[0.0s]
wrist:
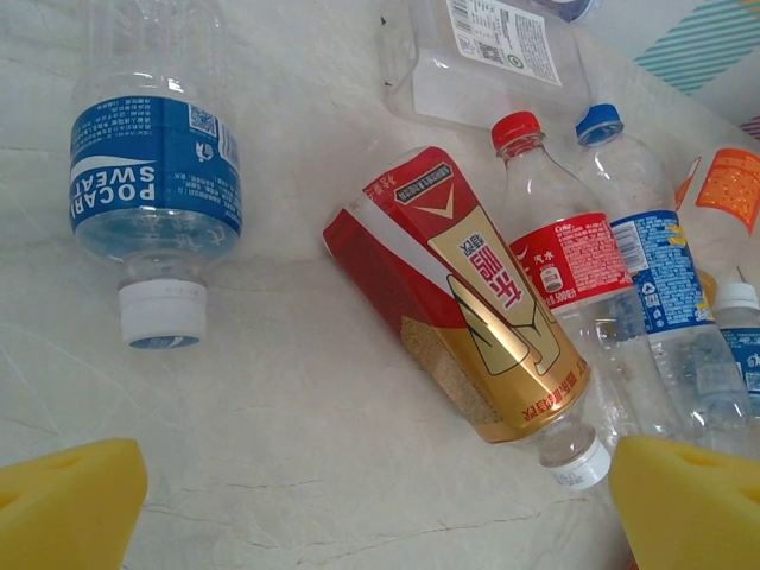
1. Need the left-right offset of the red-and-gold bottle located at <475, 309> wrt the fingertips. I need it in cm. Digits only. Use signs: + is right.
4.4
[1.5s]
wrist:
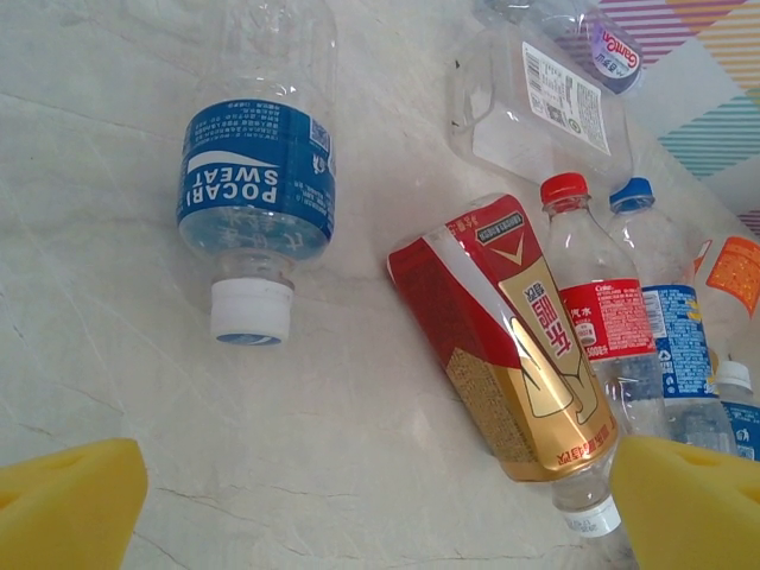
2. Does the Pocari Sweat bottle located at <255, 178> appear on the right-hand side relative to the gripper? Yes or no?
no
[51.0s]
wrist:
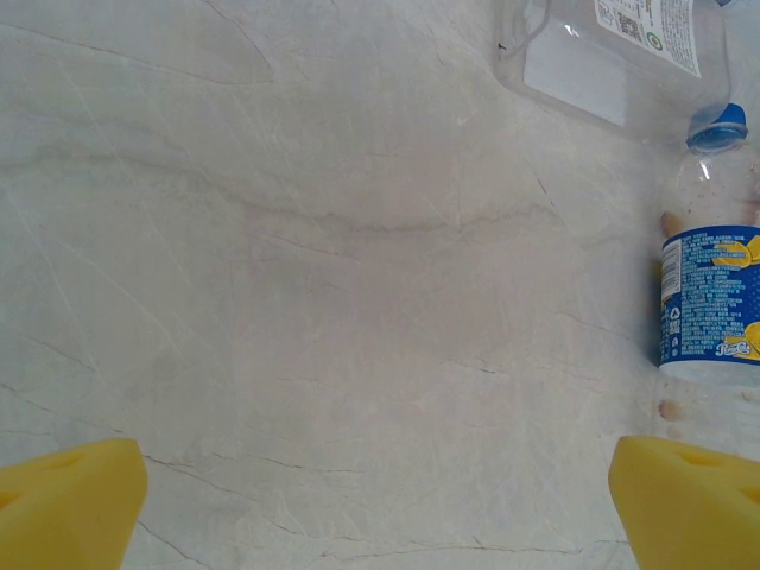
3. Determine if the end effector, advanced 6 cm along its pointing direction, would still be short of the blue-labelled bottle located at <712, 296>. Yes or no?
yes
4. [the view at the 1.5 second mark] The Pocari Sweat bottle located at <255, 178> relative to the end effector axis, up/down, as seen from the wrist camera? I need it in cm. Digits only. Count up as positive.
3.4
